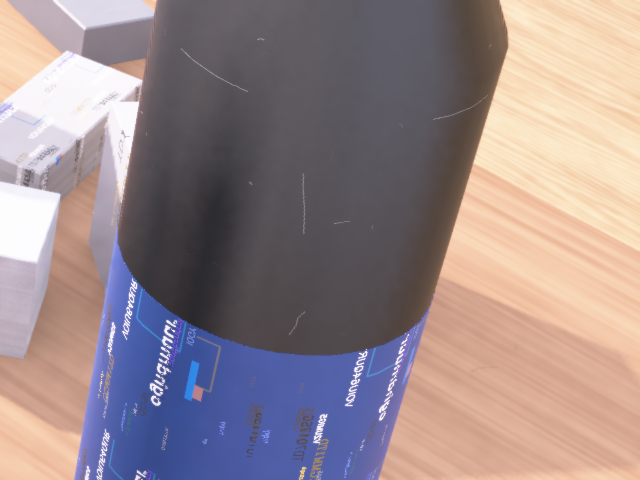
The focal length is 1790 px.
camera depth of the box near (60,123) = 75.5 cm.
range to the surface at (171,243) = 44.7 cm.
closest to lens, the surface at (388,458) or the surface at (351,416) = The surface at (351,416).
camera-nearest of the surface at (193,291) and the surface at (500,89) = The surface at (193,291).
true distance the surface at (193,291) to the box near (60,123) = 32.2 cm.
further back: the surface at (233,440) or the surface at (513,14) = The surface at (513,14).
